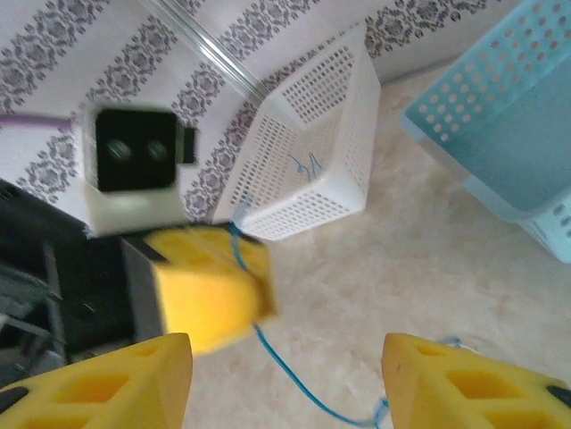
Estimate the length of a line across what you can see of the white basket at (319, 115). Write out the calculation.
Physical span: about 35.5 cm
Edges: (277, 240), (364, 28)
Span in pixels = sqrt((364 - 277)^2 + (240 - 28)^2) = 229 px
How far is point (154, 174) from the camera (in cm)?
17.7
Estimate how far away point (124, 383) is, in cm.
6.9
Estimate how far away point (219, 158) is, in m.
0.836
